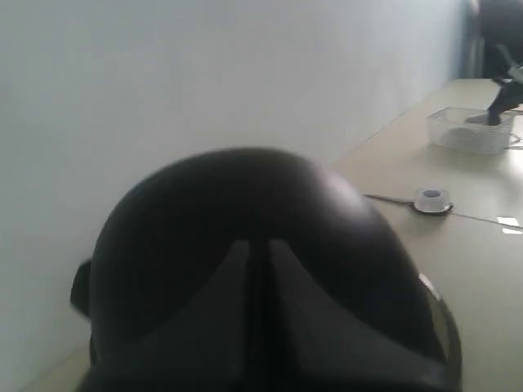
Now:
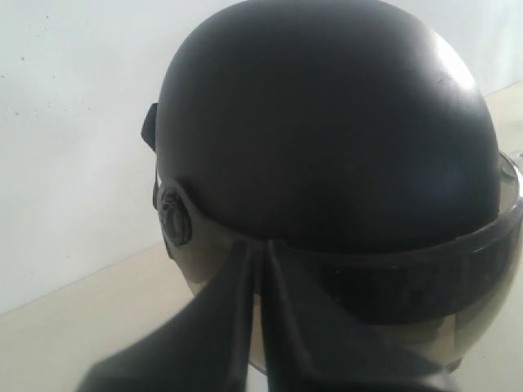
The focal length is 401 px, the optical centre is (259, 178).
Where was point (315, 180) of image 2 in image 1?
out of view
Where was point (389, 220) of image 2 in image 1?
out of view
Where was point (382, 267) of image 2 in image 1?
out of view
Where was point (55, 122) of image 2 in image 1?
out of view
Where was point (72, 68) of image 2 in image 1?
out of view
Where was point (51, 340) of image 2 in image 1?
out of view
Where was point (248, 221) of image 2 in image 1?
out of view
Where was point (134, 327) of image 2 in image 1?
out of view
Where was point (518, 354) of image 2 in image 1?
out of view
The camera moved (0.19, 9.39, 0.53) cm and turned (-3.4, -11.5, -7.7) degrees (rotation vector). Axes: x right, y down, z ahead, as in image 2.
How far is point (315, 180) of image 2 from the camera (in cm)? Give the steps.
In image 1: out of view, so can't triangulate
Depth by eye ≈ 12.8 cm
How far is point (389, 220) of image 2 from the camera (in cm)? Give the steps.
In image 1: out of view, so can't triangulate
Depth by eye ≈ 12.5 cm
